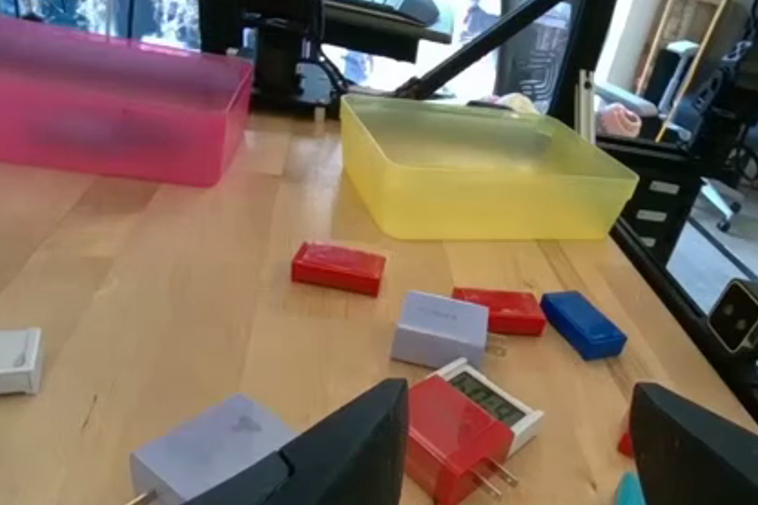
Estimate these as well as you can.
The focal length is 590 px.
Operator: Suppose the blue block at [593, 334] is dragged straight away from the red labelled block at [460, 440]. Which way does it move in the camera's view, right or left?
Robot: Right
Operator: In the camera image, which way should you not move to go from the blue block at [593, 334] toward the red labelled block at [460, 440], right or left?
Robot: Right
